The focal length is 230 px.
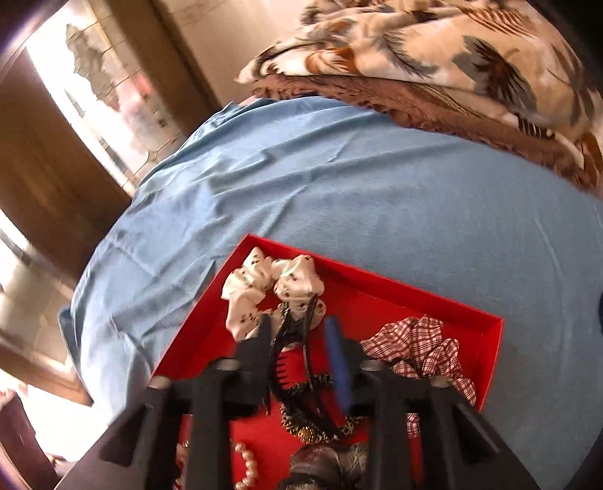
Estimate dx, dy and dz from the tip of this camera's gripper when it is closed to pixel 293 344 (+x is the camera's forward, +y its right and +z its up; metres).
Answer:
(0.041, -0.004, -0.029)

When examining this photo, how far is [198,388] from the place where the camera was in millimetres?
63

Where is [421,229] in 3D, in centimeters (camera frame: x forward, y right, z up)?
(21.0, 12.6, 3.1)

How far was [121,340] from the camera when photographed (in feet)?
0.75

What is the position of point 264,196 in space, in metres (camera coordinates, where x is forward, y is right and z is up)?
(0.297, -0.044, 0.084)

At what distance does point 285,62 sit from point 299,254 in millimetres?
480

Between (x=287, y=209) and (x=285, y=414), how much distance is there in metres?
0.22

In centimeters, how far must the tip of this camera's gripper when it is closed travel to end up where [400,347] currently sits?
6.7

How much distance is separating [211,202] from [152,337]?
20.2cm

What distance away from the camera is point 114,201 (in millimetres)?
682

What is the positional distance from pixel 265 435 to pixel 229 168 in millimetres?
389

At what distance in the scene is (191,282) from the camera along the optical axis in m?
0.25

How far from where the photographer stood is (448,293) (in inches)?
6.65

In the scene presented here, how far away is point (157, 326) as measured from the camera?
8.98 inches

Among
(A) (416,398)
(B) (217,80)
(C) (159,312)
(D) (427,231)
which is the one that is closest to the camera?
(A) (416,398)

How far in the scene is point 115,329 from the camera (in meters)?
0.24

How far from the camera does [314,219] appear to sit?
25.3cm

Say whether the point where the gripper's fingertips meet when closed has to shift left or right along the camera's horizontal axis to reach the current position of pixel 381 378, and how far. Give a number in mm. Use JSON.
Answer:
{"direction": "right", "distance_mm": 29}

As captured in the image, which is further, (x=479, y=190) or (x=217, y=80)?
(x=217, y=80)

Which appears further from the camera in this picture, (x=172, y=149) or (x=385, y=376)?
(x=172, y=149)

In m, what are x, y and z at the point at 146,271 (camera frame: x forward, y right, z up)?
(0.294, -0.228, -0.018)

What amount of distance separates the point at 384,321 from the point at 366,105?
1.250ft

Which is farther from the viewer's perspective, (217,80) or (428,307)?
(217,80)

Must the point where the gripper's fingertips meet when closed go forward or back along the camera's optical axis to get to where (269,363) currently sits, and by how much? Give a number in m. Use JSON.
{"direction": "back", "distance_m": 0.048}

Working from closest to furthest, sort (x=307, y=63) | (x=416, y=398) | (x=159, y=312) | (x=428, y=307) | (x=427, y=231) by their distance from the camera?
(x=416, y=398) → (x=428, y=307) → (x=427, y=231) → (x=159, y=312) → (x=307, y=63)

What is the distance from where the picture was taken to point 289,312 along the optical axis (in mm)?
168

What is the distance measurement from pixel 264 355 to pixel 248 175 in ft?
1.02
